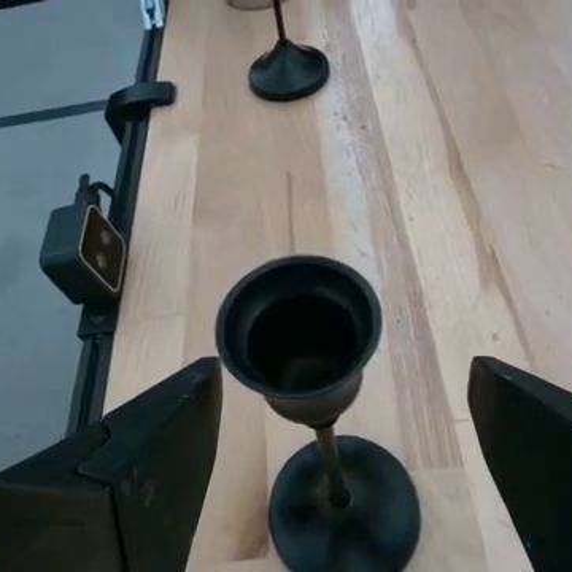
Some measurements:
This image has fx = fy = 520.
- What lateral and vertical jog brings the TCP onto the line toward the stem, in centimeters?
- left by 1.4 cm and up by 7.9 cm
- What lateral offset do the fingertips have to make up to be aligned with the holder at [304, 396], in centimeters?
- left by 0.8 cm
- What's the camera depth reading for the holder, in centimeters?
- 9.7 cm
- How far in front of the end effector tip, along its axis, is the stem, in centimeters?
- 36.4 cm
